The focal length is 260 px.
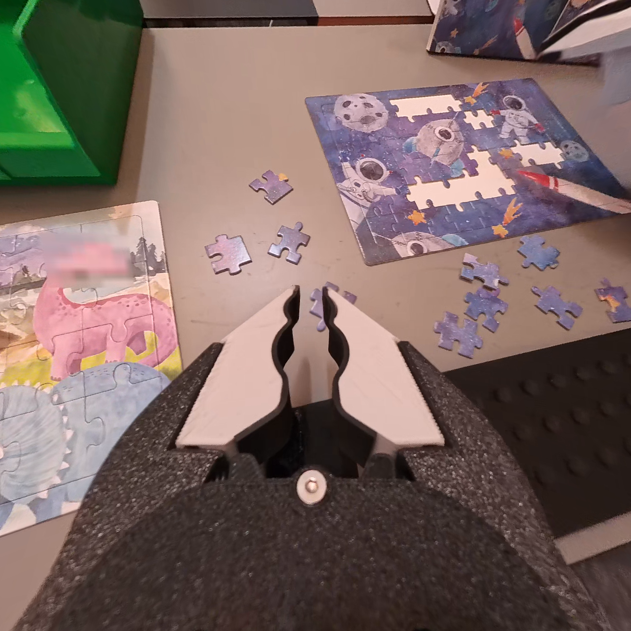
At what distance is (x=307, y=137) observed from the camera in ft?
0.890

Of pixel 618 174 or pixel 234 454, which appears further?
pixel 618 174

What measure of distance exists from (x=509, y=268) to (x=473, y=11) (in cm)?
32.5

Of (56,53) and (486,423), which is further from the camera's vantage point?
(56,53)

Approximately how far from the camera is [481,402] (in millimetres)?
172

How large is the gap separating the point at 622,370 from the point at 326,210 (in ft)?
0.830

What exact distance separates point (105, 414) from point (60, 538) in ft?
0.213

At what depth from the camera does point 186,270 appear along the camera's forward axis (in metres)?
0.210

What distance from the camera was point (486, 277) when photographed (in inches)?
8.96

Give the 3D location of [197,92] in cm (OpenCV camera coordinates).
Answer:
(-12.5, -23.7, 28.1)

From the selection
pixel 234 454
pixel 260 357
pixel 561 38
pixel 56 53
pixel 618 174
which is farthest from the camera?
pixel 618 174

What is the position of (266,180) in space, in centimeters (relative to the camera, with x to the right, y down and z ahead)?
(-4.6, -12.7, 24.9)

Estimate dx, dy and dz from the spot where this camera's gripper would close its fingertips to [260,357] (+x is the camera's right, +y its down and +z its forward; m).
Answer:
(-0.018, 0.028, -0.065)

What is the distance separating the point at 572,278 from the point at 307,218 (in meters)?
0.244

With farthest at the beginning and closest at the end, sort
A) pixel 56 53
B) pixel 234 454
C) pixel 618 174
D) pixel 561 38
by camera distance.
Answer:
pixel 618 174 > pixel 561 38 > pixel 56 53 > pixel 234 454

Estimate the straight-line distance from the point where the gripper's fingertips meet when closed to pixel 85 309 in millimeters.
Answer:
171

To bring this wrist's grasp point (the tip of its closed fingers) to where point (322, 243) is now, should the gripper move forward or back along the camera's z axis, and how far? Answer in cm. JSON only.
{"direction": "forward", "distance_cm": 7.7}

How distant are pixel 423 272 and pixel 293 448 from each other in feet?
0.565

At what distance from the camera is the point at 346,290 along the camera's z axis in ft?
0.709

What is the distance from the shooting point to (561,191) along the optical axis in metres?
0.273

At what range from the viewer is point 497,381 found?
18.0 centimetres

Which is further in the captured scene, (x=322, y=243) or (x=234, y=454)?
(x=322, y=243)

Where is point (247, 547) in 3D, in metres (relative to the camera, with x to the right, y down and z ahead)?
(-0.011, 0.038, 0.044)

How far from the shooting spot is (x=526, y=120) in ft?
1.012

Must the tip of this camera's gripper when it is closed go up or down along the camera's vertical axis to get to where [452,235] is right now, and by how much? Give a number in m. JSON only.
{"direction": "up", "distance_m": 0.059}

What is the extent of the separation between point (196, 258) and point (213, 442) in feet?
0.605

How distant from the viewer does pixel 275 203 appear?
240 mm
